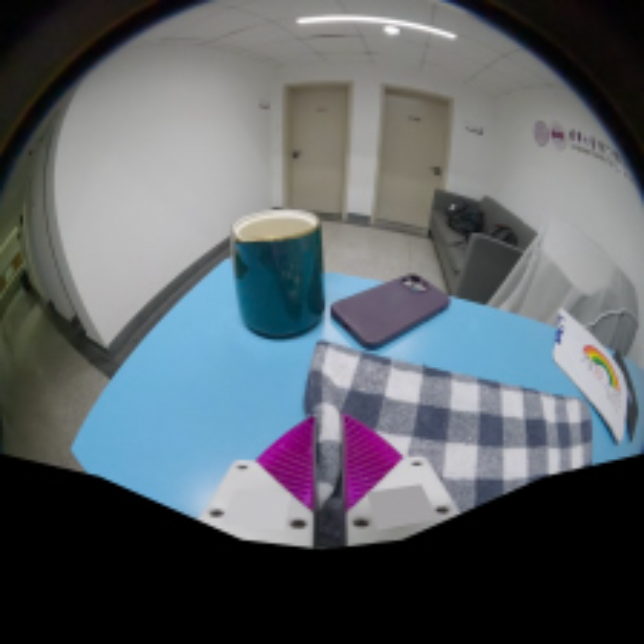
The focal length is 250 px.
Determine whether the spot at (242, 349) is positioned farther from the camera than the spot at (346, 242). No.
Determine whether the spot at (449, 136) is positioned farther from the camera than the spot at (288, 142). No.
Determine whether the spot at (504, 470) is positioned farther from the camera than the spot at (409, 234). No.
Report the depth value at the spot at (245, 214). Around 2.81 m.
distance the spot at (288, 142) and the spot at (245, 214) Around 1.34 m.
